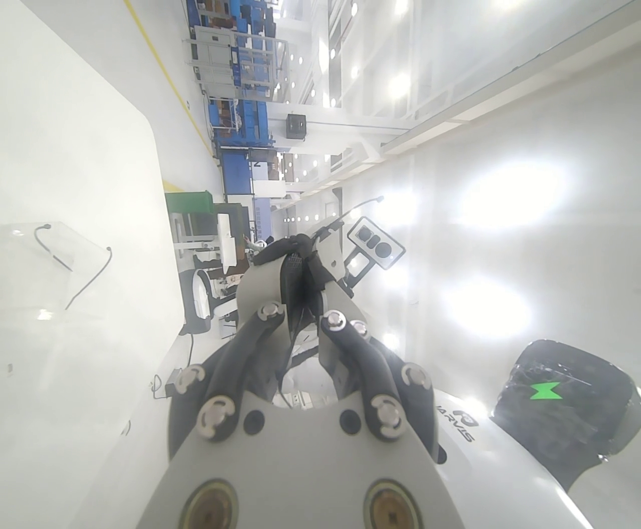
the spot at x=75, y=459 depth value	279 mm.
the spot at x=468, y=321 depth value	3783 mm.
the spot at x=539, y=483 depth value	311 mm.
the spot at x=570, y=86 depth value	2599 mm.
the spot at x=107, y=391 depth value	350 mm.
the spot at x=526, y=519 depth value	268 mm.
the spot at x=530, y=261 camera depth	3028 mm.
